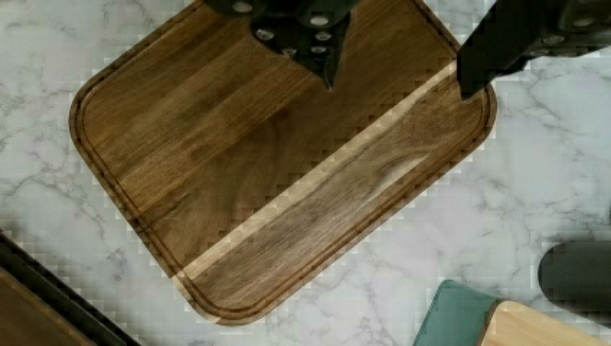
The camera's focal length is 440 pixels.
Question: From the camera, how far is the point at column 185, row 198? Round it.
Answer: 47 cm

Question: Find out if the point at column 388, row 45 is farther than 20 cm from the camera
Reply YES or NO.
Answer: YES

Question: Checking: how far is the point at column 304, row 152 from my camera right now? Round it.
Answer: 48 cm

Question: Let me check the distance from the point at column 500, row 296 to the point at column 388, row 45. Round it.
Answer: 30 cm

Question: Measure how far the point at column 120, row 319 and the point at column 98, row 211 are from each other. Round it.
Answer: 12 cm

